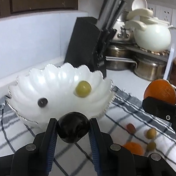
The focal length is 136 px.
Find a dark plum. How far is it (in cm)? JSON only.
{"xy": [73, 127], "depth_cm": 10.6}
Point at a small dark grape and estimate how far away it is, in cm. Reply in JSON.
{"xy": [43, 102], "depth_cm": 36.4}
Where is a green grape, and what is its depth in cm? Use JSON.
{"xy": [83, 88], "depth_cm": 38.9}
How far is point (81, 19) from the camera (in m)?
0.40
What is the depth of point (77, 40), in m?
0.45
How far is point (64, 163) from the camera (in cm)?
23.9
